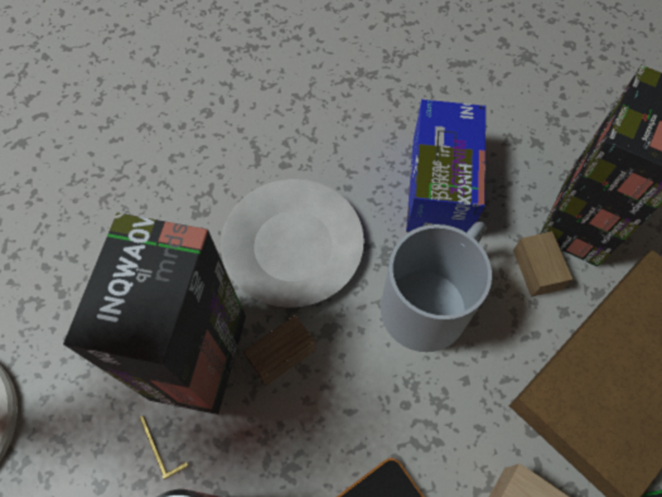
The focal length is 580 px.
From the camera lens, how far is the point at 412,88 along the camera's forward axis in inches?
26.61

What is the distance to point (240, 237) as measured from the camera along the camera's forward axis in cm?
58.2

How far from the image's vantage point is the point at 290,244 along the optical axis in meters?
0.587

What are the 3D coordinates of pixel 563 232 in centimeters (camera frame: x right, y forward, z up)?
(22.6, 56.1, 1.5)

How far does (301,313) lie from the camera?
0.560 metres

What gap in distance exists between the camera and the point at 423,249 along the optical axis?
0.525 metres

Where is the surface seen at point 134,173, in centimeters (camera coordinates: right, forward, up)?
(-21.0, 62.8, 8.0)

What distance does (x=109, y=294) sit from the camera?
1.221 ft

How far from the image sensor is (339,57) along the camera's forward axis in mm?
697

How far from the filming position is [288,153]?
639mm

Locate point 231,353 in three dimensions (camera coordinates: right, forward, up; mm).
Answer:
(-90, 525, -95)

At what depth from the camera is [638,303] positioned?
0.524m
